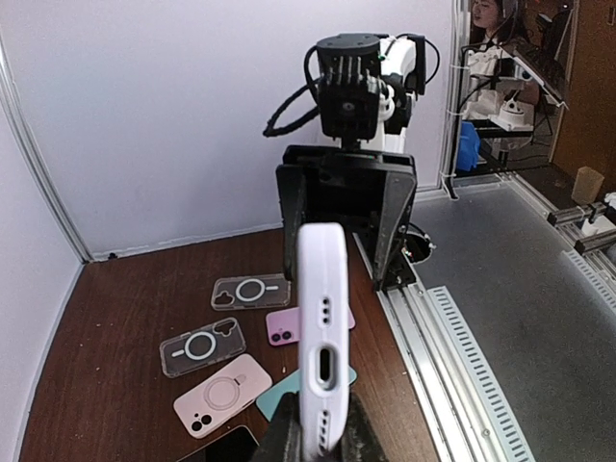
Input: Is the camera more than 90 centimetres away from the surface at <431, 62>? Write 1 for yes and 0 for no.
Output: 0
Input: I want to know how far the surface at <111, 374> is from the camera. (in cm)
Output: 47.0 centimetres.
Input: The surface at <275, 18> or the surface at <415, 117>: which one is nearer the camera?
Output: The surface at <275, 18>.
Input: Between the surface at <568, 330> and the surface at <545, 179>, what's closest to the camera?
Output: The surface at <568, 330>.
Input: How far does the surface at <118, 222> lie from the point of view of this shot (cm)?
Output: 73.8 centimetres.
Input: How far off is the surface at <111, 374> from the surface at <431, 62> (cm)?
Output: 90.2 centimetres.
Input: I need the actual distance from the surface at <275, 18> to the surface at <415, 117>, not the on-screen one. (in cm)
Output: 38.3 centimetres.
